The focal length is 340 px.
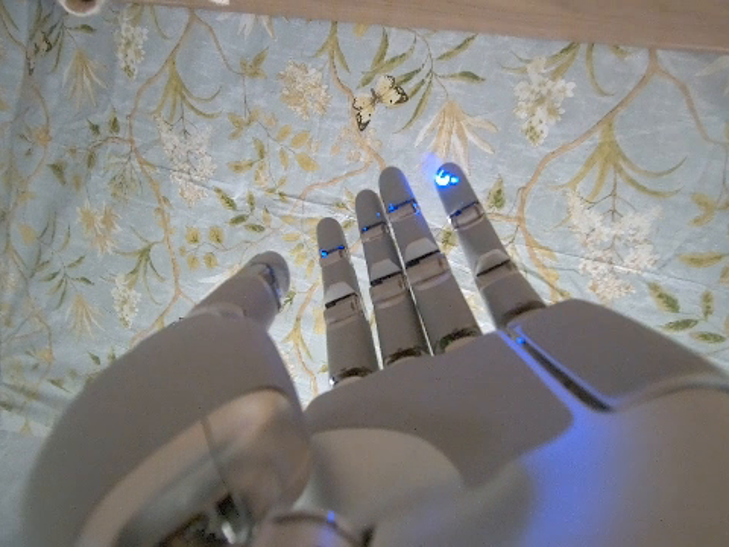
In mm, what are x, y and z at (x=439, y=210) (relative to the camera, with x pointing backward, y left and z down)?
(-512, -115, -87)

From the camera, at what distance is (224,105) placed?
0.579m

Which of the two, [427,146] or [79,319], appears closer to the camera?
[427,146]

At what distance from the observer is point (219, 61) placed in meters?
0.572

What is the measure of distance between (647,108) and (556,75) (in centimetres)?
12.0

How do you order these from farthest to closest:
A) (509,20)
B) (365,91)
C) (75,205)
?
1. (75,205)
2. (365,91)
3. (509,20)

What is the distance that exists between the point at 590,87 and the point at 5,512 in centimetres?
157.7

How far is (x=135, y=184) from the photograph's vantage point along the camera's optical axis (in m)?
0.647

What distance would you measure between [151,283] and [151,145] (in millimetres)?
236

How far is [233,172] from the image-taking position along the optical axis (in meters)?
0.591

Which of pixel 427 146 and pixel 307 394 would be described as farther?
pixel 307 394

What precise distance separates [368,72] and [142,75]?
16.20 inches

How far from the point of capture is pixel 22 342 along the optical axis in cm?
78.7

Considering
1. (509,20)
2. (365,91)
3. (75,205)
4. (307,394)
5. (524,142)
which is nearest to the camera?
(509,20)

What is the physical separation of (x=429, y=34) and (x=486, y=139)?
159mm

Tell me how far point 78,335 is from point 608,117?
1029 mm

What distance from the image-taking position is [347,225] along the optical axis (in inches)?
21.73

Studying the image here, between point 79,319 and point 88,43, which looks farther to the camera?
point 79,319

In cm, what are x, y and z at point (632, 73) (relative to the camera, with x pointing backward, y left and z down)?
(-43.3, -34.6, -23.6)

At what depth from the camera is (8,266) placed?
0.768 metres

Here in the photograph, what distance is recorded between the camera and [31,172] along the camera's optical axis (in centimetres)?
71.3

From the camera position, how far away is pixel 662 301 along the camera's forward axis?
45.2 centimetres

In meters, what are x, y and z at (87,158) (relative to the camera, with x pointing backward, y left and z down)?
(-0.669, 0.532, -0.202)
